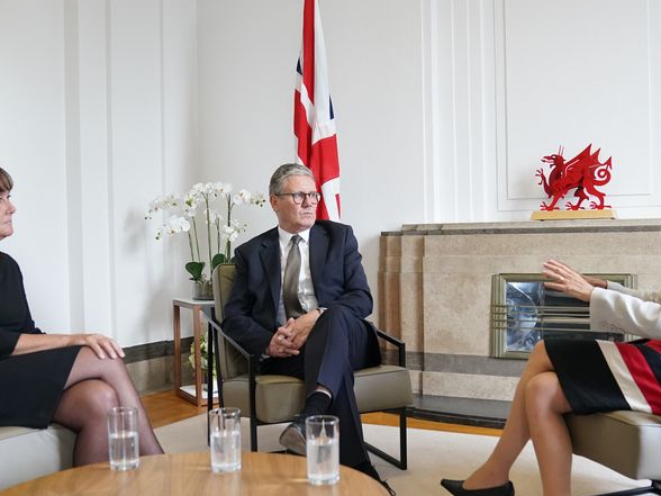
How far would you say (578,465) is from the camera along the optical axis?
2.92 m

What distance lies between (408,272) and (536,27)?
5.32ft

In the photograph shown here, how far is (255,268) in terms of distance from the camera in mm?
3101

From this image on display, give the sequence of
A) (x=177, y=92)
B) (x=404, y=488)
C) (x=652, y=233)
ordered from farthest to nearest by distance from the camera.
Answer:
(x=177, y=92), (x=652, y=233), (x=404, y=488)

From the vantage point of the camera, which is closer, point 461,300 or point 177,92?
point 461,300

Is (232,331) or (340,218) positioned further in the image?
(340,218)

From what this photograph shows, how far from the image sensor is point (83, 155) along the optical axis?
14.7ft

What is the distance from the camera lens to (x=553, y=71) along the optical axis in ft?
13.7

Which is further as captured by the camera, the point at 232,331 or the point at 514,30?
the point at 514,30

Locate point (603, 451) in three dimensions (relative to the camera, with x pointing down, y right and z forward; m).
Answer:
(0.59, 0.79, 2.05)

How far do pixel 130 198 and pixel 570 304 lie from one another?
2.82 metres

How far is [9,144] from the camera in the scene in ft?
13.8

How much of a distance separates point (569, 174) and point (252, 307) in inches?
77.7

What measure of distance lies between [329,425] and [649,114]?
310 cm

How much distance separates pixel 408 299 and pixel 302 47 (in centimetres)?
169

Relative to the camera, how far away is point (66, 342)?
8.18 feet

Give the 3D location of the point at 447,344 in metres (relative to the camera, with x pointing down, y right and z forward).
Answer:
(0.57, 0.69, 4.23)

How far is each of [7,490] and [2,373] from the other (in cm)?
72

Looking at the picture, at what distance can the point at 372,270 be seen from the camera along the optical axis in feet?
15.5

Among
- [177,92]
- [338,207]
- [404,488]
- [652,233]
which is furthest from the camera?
[177,92]

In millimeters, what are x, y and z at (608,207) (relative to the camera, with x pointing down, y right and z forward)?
(-225, 1546, 3961)

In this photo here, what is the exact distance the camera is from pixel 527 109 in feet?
13.9

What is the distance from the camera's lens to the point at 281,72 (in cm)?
513
